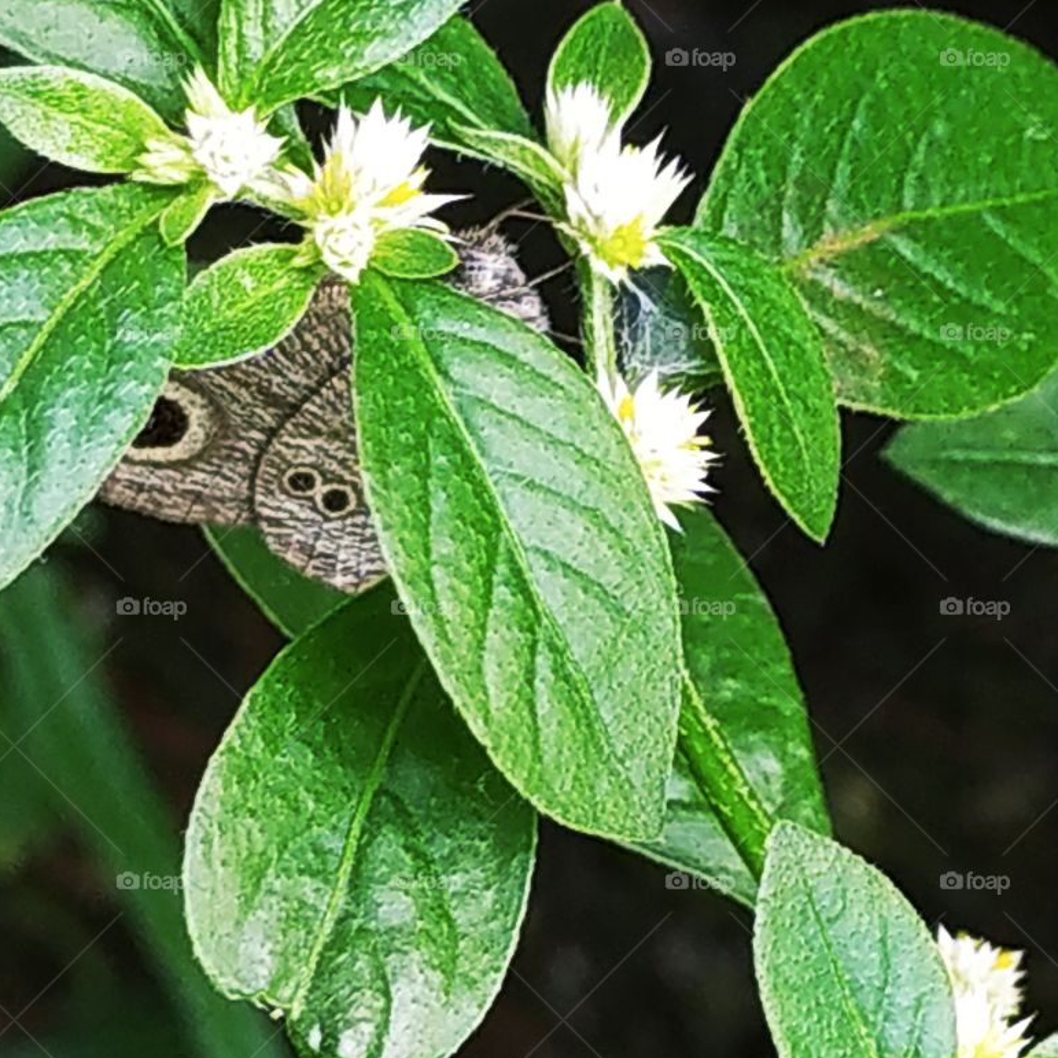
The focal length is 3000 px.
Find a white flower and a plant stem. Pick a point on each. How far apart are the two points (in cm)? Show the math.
White flower: pixel (608, 181), depth ≈ 17.1 cm
Plant stem: pixel (695, 708), depth ≈ 17.6 cm
Offset in the image plane ≈ 3.0 cm
Depth offset = 17.6 − 17.1 = 0.5 cm
Distance = √(offset in the image plane² + depth offset²) = √(3.0² + 0.5²) = 3.0 cm
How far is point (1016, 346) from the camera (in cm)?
18.7
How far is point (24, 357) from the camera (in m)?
0.155
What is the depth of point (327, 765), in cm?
17.9
